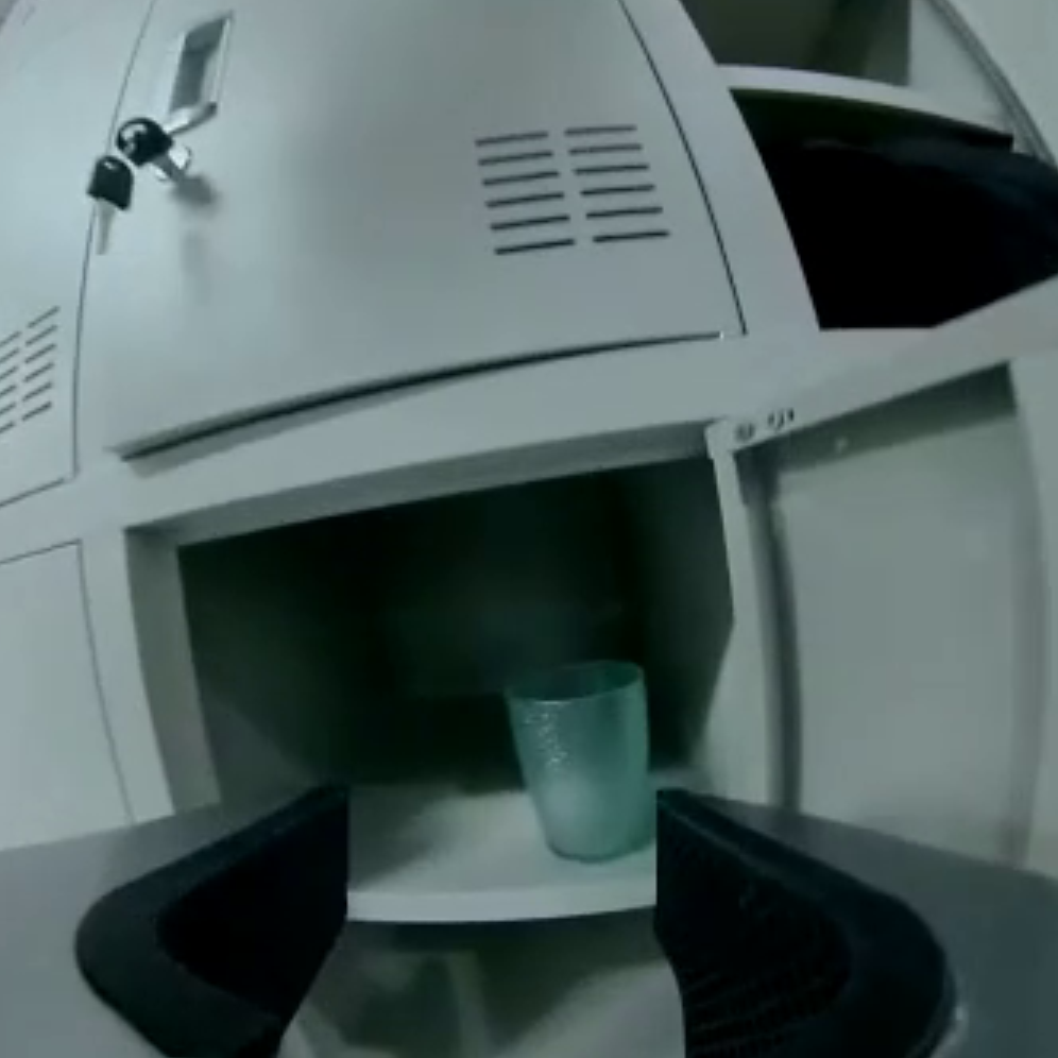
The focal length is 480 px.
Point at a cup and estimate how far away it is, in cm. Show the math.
Location: (587, 760)
Edges: (522, 772), (648, 754)
Size in pixels = √((648 − 522)² + (772 − 754)²) = 127 px
True size ≈ 6.7 cm
Distance from the camera = focal length × true size / size in pixels = 480 × 6.7 / 127 = 25.3 cm
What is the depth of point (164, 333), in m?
0.166
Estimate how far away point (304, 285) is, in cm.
15.9
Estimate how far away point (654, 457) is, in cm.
16.1
